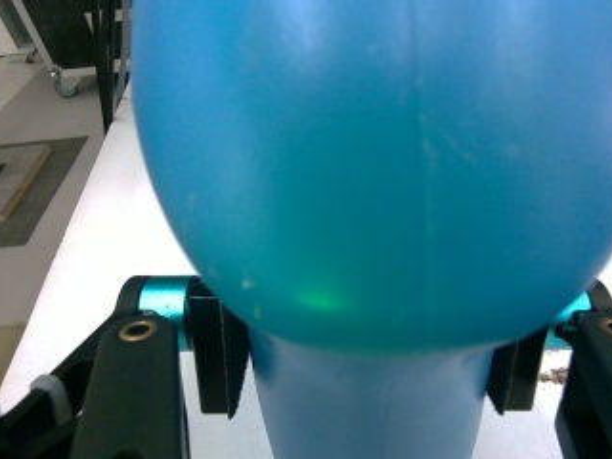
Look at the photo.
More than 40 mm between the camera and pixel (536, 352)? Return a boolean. True
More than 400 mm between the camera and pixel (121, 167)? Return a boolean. False
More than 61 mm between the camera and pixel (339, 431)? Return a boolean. True
